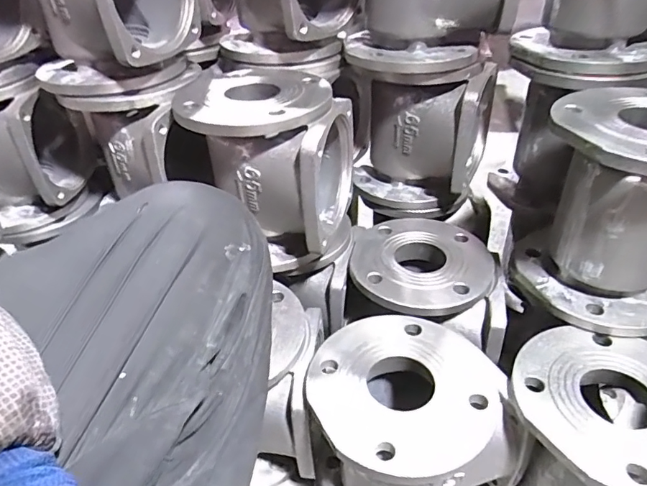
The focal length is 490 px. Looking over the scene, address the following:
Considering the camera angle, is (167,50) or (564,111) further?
(167,50)

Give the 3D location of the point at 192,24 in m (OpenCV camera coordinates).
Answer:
(-0.163, -0.272, 0.604)

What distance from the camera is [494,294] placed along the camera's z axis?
572 millimetres

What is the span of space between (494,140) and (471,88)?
75.8cm

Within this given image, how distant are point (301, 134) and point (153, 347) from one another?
0.30 metres

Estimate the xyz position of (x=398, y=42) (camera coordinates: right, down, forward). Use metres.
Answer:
(0.090, -0.240, 0.585)

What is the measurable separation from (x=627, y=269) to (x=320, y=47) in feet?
1.44

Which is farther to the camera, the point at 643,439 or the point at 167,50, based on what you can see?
the point at 167,50

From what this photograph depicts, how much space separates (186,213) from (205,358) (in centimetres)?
10.1

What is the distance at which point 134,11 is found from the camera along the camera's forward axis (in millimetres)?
619

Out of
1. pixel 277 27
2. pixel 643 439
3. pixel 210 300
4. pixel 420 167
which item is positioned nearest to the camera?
pixel 210 300

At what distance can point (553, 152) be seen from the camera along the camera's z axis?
629 millimetres

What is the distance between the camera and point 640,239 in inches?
18.08

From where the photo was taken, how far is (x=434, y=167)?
67.6cm

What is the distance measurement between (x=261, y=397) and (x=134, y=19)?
504 mm

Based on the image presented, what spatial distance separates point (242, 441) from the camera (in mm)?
406

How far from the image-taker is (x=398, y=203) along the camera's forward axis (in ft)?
2.32

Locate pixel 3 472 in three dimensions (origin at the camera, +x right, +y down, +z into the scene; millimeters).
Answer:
(-141, 101, 214)

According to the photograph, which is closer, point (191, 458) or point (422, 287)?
point (191, 458)

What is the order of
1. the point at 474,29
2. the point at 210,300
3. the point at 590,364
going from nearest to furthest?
the point at 210,300, the point at 590,364, the point at 474,29

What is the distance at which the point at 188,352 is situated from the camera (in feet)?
1.01

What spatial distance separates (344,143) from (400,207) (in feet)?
0.52

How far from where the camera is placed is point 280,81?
1.942ft
